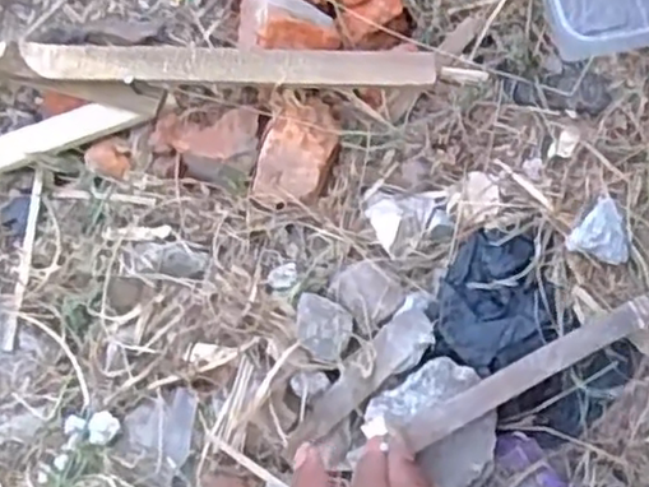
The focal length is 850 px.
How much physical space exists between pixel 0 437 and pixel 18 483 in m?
0.03

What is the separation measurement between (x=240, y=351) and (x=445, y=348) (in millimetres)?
102

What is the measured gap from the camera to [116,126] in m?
0.46

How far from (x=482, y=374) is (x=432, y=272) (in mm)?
61

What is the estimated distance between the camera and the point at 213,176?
457 mm

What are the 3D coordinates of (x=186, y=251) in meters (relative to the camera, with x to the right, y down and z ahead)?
(-0.071, 0.004, 0.444)

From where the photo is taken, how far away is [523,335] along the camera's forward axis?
40.7 cm

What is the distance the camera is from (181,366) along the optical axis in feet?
1.41

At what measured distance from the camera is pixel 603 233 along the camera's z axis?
423 millimetres

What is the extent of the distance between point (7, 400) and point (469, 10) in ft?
1.05

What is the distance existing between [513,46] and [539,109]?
0.04 metres

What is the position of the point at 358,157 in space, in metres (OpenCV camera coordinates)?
(0.019, -0.047, 0.457)

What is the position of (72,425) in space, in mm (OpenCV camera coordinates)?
(-124, 89, 430)

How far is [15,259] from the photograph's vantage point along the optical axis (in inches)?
18.22

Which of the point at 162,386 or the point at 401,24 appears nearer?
the point at 162,386

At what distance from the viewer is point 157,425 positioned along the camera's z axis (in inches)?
16.42

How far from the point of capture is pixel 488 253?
0.43m

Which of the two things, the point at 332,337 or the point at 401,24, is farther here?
the point at 401,24

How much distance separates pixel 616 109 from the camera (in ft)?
1.45

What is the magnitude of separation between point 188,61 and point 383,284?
155 millimetres
